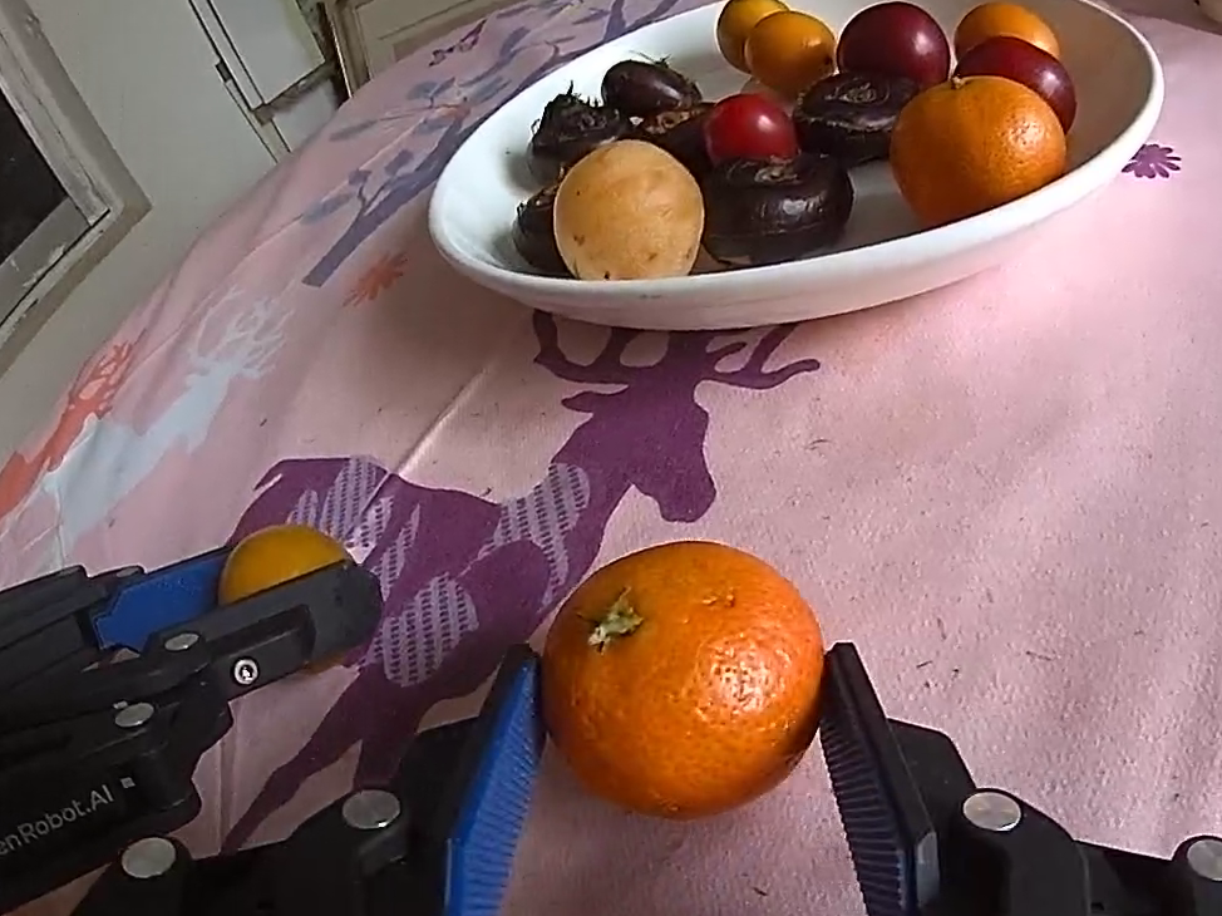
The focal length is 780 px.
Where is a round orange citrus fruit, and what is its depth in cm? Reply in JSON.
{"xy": [683, 658], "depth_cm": 10.1}
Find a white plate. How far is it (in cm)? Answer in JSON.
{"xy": [885, 256], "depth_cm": 15.1}
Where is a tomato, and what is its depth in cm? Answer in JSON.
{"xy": [745, 126], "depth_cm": 21.7}
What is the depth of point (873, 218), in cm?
20.9
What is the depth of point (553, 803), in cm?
13.6
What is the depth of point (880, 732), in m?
0.090
